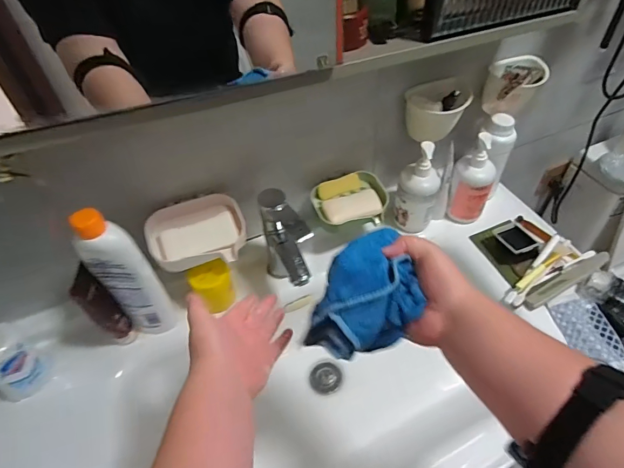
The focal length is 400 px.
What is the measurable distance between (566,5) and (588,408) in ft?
1.74

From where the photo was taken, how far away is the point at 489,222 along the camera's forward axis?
76.8 cm

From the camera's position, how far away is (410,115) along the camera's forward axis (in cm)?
66.0

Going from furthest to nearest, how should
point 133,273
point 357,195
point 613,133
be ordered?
point 613,133
point 357,195
point 133,273

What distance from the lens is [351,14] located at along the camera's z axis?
0.45m

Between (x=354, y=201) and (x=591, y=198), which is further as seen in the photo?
(x=591, y=198)

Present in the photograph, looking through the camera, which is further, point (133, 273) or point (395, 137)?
point (395, 137)

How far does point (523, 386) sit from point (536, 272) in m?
0.45

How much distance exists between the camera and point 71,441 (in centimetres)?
59.7

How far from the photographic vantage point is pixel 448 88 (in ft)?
2.16

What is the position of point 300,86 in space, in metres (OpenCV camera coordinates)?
(-0.017, -0.245, 0.656)

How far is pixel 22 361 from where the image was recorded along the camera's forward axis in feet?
1.92

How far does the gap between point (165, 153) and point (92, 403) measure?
0.40 m

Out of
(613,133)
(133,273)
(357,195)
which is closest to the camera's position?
(133,273)

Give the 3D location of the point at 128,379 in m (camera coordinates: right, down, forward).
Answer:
(-0.281, 0.225, 0.653)

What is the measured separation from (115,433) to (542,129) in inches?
42.36

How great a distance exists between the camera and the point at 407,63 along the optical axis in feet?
2.00

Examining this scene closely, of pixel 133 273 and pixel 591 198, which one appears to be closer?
pixel 133 273

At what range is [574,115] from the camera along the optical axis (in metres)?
0.87

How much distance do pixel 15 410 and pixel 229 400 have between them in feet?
1.47

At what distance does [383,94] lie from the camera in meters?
0.64

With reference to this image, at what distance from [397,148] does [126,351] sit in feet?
1.86

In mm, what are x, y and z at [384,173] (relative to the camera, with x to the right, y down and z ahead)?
(154, -128, 819)
